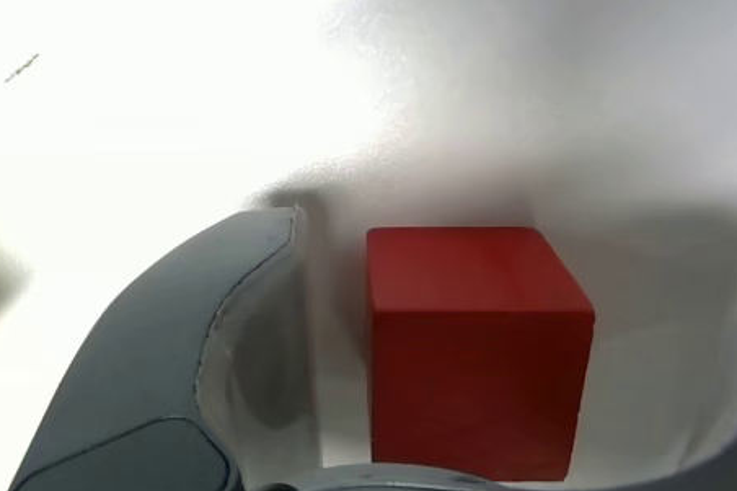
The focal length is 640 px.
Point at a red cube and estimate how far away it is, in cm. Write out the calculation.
Position in the image: (475, 379)
Endpoints: (372, 353), (589, 353)
Span in the image = 589 - 372 = 217 px
Real span ~ 3.9 cm
Depth = focal length * real span / span in the image = 640 * 3.9 / 217 = 11.5 cm
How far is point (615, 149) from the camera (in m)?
0.138
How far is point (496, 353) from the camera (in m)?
0.116
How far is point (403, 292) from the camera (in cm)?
12.0
